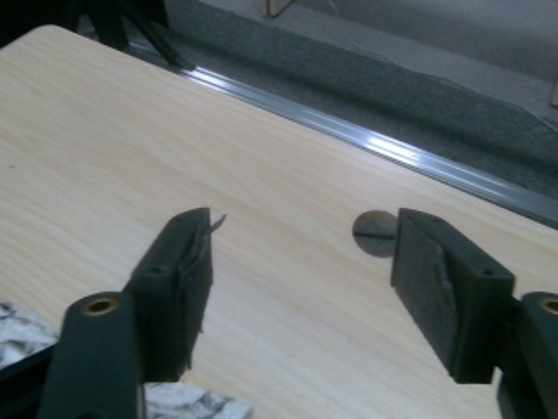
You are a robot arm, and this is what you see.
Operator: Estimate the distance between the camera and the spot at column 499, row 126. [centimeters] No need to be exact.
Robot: Approximately 128 centimeters.
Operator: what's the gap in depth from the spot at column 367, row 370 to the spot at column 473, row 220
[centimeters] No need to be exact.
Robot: Roughly 7 centimeters.
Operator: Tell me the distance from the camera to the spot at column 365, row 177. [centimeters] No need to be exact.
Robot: 38 centimeters or so.
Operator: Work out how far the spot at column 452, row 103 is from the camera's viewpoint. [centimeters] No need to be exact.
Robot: It's about 134 centimeters away.
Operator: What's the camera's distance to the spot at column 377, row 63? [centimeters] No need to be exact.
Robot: 145 centimeters or so.
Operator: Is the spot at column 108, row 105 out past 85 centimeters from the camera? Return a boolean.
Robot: false
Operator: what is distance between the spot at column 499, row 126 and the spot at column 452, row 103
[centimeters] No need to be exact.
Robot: approx 17 centimeters
